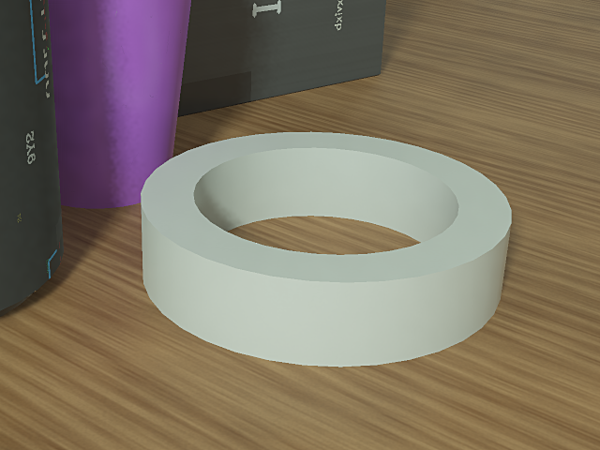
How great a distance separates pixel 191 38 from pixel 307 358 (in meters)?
0.194

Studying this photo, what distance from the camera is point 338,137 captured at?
339 mm

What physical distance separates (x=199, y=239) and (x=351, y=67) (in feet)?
0.746

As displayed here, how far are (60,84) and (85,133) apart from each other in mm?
17

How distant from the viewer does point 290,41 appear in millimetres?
445

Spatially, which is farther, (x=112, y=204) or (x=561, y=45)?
(x=561, y=45)

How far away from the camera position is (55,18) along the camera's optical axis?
0.303 meters

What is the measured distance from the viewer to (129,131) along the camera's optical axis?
0.327 metres

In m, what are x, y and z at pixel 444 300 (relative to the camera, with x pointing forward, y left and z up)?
(0.260, -0.037, -0.019)

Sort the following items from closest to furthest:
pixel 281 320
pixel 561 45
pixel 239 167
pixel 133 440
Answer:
pixel 133 440
pixel 281 320
pixel 239 167
pixel 561 45

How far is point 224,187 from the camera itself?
31.9 centimetres

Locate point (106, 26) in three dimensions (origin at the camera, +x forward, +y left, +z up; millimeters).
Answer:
(305, 58, 59)

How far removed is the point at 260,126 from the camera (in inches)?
16.41

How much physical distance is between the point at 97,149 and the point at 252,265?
9.6 centimetres

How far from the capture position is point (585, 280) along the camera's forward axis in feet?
1.003

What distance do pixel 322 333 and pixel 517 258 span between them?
3.56 inches

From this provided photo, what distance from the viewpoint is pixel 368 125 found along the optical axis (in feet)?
1.390

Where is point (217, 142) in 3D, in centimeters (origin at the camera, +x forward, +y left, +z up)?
(33.0, 2.7, 2.6)

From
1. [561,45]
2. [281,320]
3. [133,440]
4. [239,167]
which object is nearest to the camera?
[133,440]

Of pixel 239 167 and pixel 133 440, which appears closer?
pixel 133 440

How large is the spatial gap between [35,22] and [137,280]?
3.16 inches

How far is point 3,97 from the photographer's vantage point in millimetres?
245
